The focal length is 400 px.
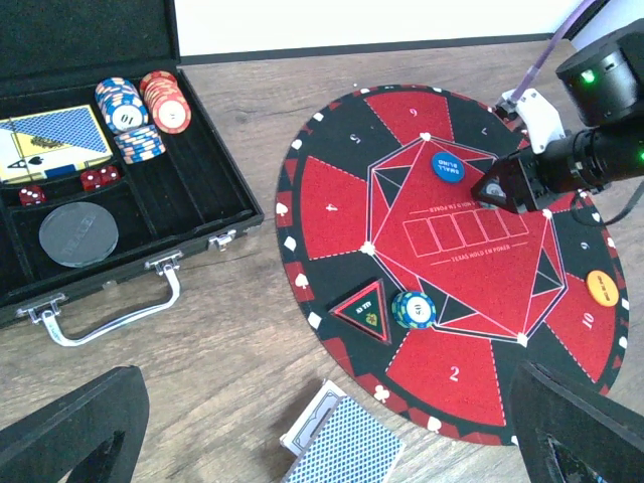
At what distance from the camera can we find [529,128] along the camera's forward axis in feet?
1.37

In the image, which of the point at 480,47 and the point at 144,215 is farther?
the point at 480,47

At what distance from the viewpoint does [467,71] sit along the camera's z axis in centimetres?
64.6

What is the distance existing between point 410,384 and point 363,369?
0.05 m

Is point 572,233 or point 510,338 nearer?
point 510,338

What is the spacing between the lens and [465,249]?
48.1cm

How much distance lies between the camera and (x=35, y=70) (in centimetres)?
36.8

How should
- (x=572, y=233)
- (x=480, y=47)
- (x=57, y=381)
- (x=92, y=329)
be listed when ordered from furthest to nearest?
(x=480, y=47) > (x=572, y=233) > (x=92, y=329) > (x=57, y=381)

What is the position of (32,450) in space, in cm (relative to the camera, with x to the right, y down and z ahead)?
(-4.5, 3.2, 6.0)

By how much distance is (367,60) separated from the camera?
58.3cm

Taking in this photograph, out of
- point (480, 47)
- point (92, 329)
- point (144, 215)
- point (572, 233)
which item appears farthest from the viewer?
point (480, 47)

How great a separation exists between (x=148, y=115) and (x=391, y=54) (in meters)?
0.38

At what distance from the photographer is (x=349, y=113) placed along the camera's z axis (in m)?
0.52

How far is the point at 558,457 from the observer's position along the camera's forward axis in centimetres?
8.0

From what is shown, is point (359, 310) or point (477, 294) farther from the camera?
point (477, 294)

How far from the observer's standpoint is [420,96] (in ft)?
1.91

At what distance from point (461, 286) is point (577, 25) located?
2.379 ft

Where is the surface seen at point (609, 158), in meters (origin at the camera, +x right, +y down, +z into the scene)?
(0.258, -0.079, 0.355)

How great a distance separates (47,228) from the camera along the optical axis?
337 mm

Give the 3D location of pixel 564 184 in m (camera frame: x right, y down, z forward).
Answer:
(0.246, -0.062, 0.404)

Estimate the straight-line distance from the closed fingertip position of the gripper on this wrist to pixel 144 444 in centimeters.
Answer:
28.0

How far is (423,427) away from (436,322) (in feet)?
0.35

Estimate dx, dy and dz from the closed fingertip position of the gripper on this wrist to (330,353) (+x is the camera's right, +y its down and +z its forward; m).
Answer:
(0.004, 0.069, 0.282)

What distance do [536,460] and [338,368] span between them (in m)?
0.30

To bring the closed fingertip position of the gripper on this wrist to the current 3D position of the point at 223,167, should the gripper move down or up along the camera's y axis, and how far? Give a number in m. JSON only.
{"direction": "up", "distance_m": 0.116}

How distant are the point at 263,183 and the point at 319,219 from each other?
7.5 centimetres

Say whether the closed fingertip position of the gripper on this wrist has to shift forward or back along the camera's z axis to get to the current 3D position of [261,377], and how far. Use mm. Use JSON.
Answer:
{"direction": "forward", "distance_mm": 256}
